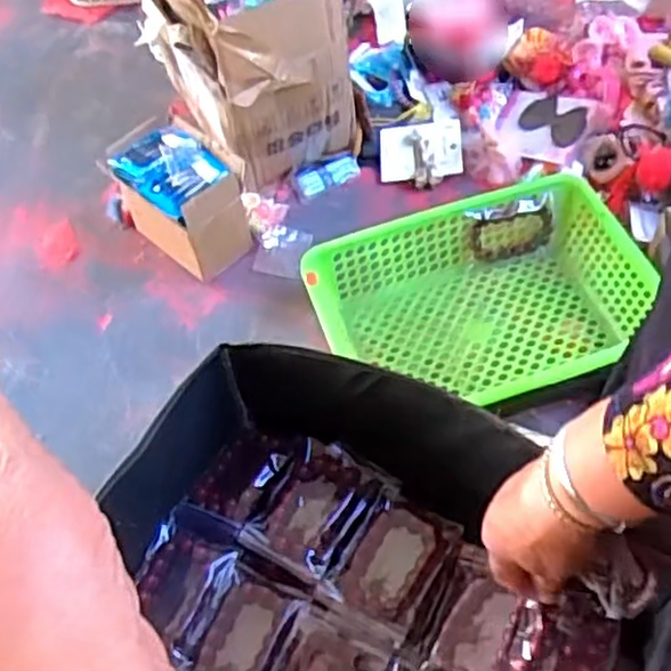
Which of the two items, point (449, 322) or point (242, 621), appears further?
point (449, 322)

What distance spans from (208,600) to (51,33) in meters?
0.97

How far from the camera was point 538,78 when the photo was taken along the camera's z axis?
1010 millimetres

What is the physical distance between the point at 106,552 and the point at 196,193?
27.47 inches

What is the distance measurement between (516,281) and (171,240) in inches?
16.20

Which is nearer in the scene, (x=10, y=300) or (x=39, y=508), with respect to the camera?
(x=39, y=508)

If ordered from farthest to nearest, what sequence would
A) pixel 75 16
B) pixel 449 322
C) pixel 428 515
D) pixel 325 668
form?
pixel 75 16 > pixel 449 322 > pixel 428 515 > pixel 325 668

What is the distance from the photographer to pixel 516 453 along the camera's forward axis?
61.7cm

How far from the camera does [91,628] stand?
175 mm

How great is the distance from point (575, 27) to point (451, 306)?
495 millimetres

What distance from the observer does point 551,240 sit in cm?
90.1

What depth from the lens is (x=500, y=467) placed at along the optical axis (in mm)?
644

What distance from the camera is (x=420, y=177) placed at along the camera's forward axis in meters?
0.98

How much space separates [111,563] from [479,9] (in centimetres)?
113.0

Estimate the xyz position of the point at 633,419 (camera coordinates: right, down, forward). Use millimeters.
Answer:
(149, 42, 394)

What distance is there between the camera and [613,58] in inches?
37.97

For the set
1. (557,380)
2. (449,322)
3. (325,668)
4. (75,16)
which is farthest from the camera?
(75,16)

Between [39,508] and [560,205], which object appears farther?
[560,205]

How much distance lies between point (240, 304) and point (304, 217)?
141 millimetres

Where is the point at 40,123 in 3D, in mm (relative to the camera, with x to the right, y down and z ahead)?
(-422, -303, 1124)

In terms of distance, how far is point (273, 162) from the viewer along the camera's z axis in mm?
973

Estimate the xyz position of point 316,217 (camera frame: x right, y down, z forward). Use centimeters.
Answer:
(-2.3, -14.5, 96.5)

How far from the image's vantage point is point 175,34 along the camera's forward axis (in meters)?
0.81
